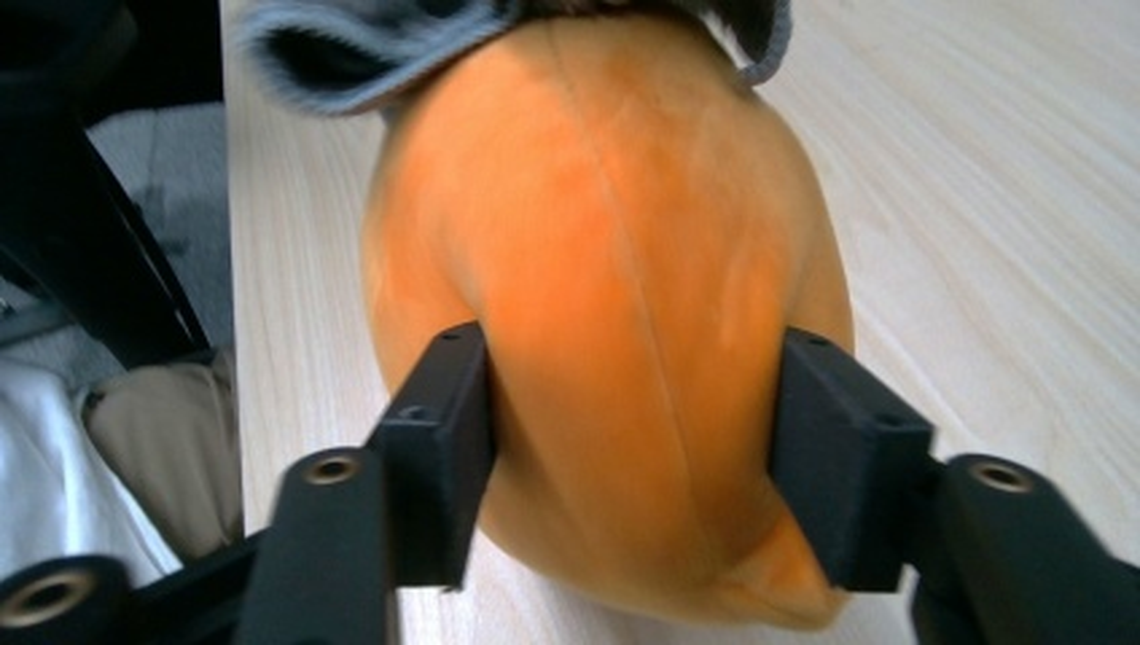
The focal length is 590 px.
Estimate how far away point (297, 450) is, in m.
0.202
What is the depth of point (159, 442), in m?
0.288
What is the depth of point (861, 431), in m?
0.069
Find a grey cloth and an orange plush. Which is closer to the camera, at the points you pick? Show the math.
Grey cloth: at (342, 52), depth ≈ 12.4 cm
Orange plush: at (595, 221), depth ≈ 8.3 cm
Compare the depths: 8.3 < 12.4
Answer: orange plush
